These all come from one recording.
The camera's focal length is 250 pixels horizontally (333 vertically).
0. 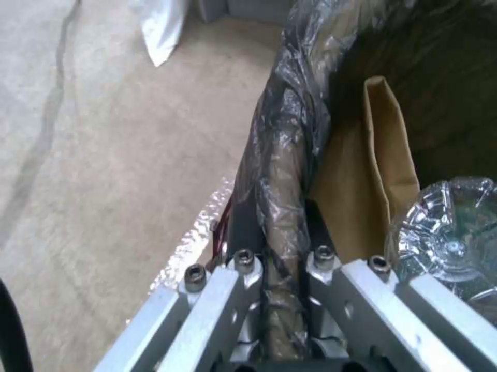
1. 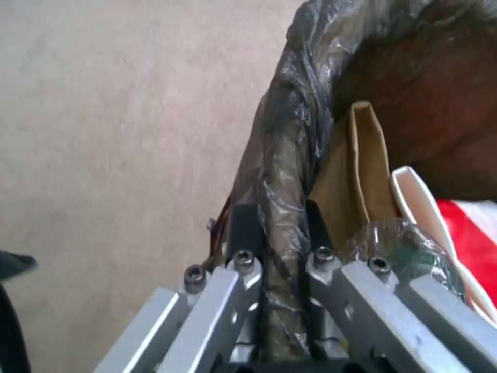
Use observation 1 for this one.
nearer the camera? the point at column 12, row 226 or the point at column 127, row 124 point at column 12, row 226
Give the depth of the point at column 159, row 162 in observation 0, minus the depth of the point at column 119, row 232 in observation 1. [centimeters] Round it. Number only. 8
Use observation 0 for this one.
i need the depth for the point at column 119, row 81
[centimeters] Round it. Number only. 75
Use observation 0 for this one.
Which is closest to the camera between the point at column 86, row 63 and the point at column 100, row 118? point at column 100, row 118
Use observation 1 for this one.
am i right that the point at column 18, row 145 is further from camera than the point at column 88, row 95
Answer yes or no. No
